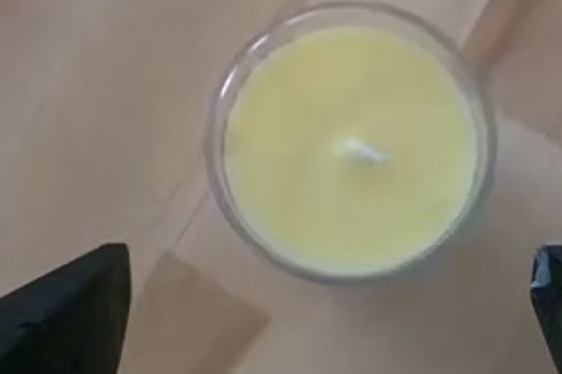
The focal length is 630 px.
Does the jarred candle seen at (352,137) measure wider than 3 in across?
Nope.

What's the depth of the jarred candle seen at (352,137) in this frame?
118 mm.

